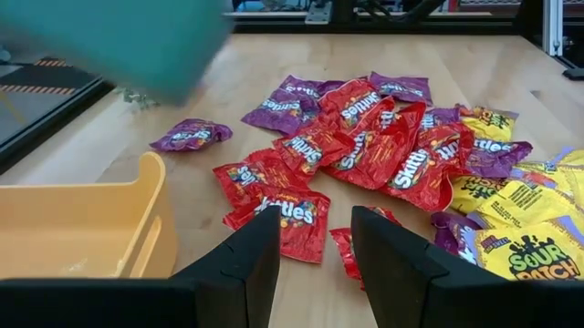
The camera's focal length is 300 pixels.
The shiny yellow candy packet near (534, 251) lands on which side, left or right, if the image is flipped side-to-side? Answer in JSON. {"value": "left"}
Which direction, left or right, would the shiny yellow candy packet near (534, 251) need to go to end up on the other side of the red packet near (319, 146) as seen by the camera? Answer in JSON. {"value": "left"}
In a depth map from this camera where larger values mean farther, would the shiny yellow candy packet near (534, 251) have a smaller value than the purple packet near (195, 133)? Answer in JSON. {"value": "yes"}
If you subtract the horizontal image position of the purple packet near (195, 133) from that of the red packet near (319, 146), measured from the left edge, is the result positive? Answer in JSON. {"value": "yes"}
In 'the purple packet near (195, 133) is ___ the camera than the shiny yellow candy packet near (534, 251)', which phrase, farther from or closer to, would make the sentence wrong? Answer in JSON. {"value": "closer to"}
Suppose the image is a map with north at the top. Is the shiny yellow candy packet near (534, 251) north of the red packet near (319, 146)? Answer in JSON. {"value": "no"}
